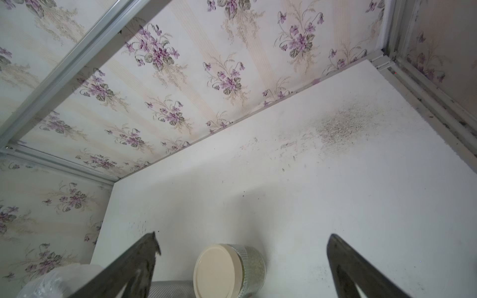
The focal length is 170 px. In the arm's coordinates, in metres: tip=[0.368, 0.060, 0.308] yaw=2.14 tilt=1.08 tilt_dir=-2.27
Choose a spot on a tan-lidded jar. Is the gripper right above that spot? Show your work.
Tan-lidded jar: pixel (229, 271)
Where the gripper would land: (315, 252)
Gap right in the image ~ -0.105 m
Gap up in the image ~ -0.025 m
Image right, in the arm's axes = (cos(yaw), sin(yaw)) = (cos(2.14), sin(2.14)) = (-0.539, 0.842)
Image up, in the arm's axes = (-sin(yaw), cos(yaw)) = (-0.842, -0.539)
Move = gap right * image right + gap up * image up = -0.105 * (-0.539, 0.842) + (-0.025) * (-0.842, -0.539) = (0.078, -0.075) m
Target = tip + move = (0.368, 0.060) + (0.078, -0.075) = (0.446, -0.015) m
Length of the move = sqrt(0.078**2 + (-0.075)**2) = 0.108 m
Lined up (within 0.02 m)? 0.108 >= 0.02, so no
